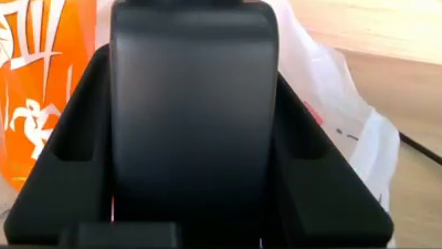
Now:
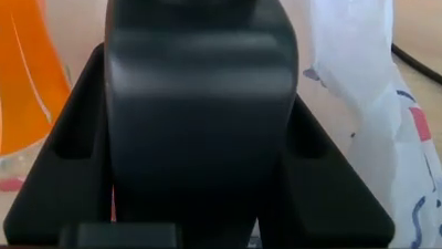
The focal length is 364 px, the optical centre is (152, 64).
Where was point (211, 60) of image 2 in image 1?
moved
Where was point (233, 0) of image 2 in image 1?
on the gripper
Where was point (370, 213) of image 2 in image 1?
on the gripper
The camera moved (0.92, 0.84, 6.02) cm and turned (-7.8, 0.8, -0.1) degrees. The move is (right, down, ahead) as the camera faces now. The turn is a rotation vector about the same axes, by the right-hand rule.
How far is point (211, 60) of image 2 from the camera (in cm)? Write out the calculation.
Match in image 1: it moved, so can't triangulate
Estimated depth: about 6.5 cm
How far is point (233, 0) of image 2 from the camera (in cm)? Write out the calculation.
Match in image 1: it moves with the camera, so can't triangulate
Estimated depth: about 7.1 cm
